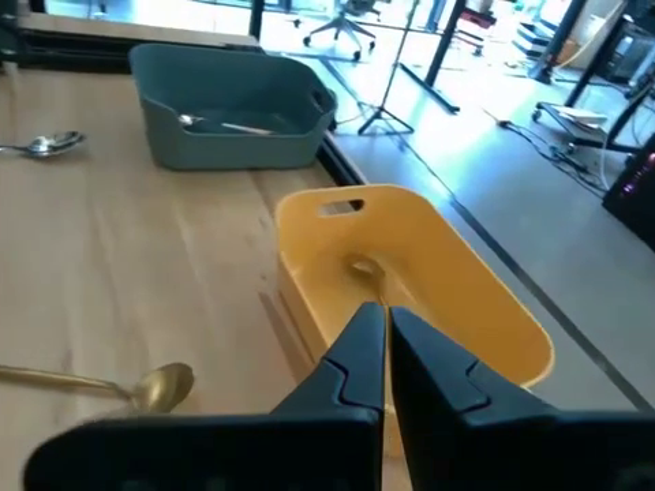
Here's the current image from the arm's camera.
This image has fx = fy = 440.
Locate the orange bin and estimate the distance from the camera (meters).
(456, 285), 0.368 m
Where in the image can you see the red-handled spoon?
Red-handled spoon not found
